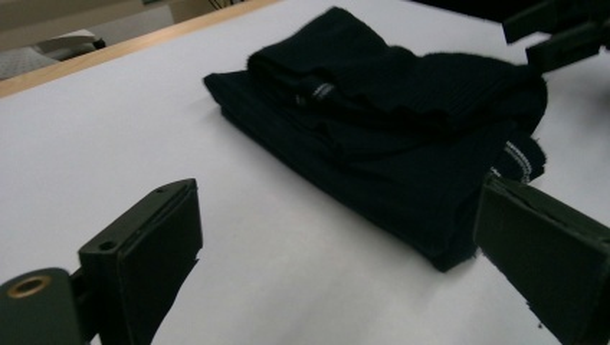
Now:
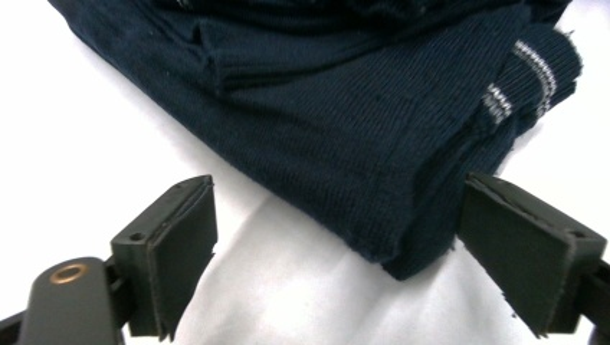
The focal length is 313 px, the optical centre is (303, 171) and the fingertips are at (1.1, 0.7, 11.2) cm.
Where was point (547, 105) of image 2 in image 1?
[527, 179]
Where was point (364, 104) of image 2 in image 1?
[425, 173]
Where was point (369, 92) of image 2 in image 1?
[427, 168]
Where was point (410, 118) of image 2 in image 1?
[451, 182]
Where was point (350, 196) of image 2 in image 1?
[422, 218]
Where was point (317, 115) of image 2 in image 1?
[401, 178]
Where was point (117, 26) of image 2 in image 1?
[269, 119]
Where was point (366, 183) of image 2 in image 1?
[430, 212]
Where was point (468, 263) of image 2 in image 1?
[487, 270]
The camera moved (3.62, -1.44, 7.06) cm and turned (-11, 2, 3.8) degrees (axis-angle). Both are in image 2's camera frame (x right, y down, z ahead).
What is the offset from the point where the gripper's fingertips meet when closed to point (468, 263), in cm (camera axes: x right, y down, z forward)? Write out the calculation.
Same point in image 1: (487, 270)
Lens distortion: small
Corrected for the turn = (487, 270) rotated by (11, -2, -3.8) degrees = (470, 195)
Parallax in y = 195 - 263 = -68 px
Pixels from centre = 195 - 171 = 24 px
Depth = (focal length * move down - pixels from centre * move ahead) / parallax = (313 * (-1.44) - 24 * 7.06) / (-68) = (-450.72 - 169.44) / (-68) = -620.16 / (-68) = 9.1 cm
Right of the camera = (x - centre x) * depth / focal length = (468 - 303) * 9.1 / 313 = 4.8 cm
Down from the camera = (y - centre y) * depth / focal length = (263 - 171) * 9.1 / 313 = 2.7 cm
From the fingertips = (right, down, depth) - fingertips = (4.8, 2.7, 9.1) - (1.1, 0.7, 11.2) = (3.7, 2.0, -2.1) cm
Between the fingers? maybe
